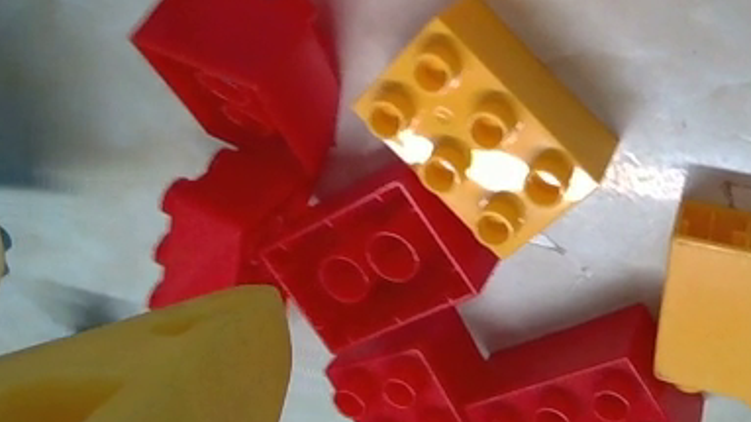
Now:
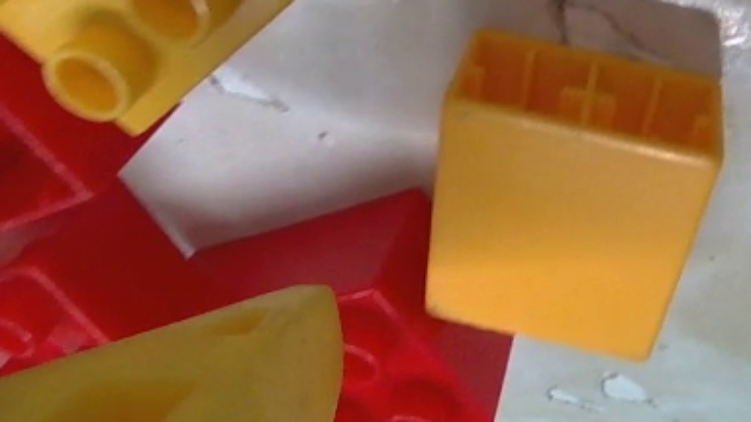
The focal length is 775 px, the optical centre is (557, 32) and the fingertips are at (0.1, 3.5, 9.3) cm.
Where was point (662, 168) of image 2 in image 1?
out of view
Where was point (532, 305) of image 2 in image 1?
[718, 369]
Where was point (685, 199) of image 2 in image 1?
out of view
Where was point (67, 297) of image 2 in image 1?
[433, 370]
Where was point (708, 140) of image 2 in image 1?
out of view
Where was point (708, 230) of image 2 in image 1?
out of view
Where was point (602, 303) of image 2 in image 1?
out of view
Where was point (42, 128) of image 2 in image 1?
[459, 255]
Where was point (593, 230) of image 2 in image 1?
out of view
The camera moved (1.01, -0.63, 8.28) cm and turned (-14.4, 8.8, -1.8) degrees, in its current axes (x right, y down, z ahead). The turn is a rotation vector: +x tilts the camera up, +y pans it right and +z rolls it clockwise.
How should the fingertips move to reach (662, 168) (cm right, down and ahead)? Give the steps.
In image 1: out of view, so can't triangulate
Estimated depth ≈ 8.5 cm
Right of the camera = (x − centre x) × depth / focal length = (662 − 557) × 8.5 / 775 = 1.2 cm
Down from the camera = (y − centre y) × depth / focal length = (168 − 32) × 8.5 / 775 = 1.5 cm
Offset = (right, down, depth) − fingertips = (1.2, 1.5, 8.5) − (0.1, 3.5, 9.3) = (1.1, -2.0, -0.8) cm
Between the fingers? no
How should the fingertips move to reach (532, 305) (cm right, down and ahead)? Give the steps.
In image 1: (718, 369)
Lens distortion: small
Corrected for the turn = (718, 369) rotated by (14.4, -8.8, 1.8) degrees = (582, 155)
Parallax in y = 155 − 305 = -150 px
Pixels from centre = 155 − 32 = 123 px
Depth = (focal length × move down − pixels from centre × move ahead) / parallax = (775 × (-0.63) − 123 × 8.28) / (-150) = (-488.25 − 1018.44) / (-150) = -1506.69 / (-150) = 10.0 cm
Right of the camera = (x − centre x) × depth / focal length = (532 − 557) × 10.0 / 775 = -0.3 cm
Down from the camera = (y − centre y) × depth / focal length = (305 − 32) × 10.0 / 775 = 3.5 cm
Offset = (right, down, depth) − fingertips = (-0.3, 3.5, 10.0) − (0.1, 3.5, 9.3) = (-0.4, 0.0, 0.7) cm
Between the fingers? maybe
